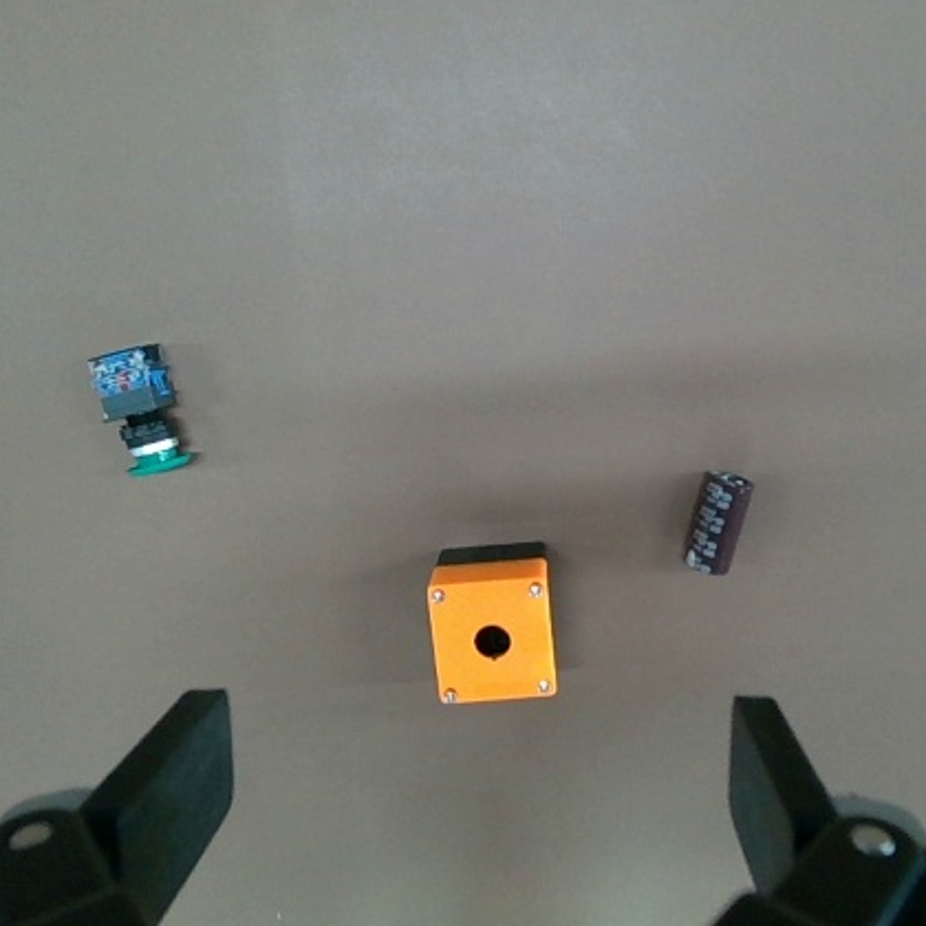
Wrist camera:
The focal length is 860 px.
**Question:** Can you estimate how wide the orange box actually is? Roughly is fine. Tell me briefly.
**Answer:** About 7 cm, judging by the image.

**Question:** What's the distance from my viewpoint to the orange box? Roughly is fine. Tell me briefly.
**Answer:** Close to 51 cm.

